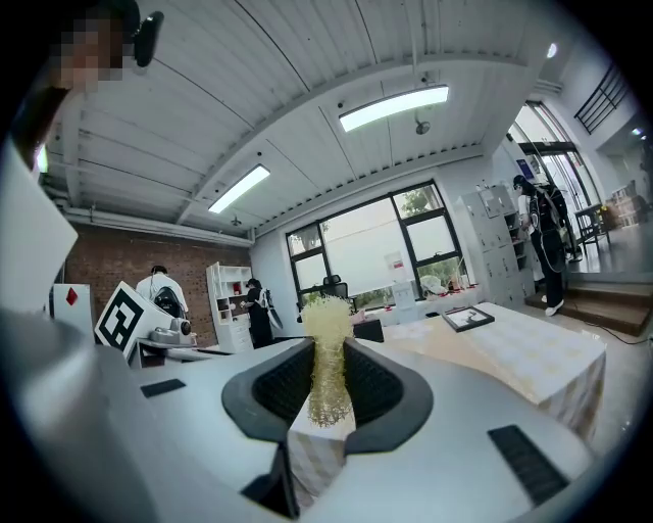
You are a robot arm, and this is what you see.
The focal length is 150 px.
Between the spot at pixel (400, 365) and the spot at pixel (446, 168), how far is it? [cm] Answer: Approximately 373.4 centimeters.
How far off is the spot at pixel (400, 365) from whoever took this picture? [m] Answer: I'd estimate 0.062 meters.
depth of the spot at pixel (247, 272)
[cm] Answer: 366.2 centimeters.
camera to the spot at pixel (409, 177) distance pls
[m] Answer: Maybe 2.603 meters.
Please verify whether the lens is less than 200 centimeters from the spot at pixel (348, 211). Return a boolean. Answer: false
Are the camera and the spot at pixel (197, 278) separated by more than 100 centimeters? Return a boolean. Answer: true
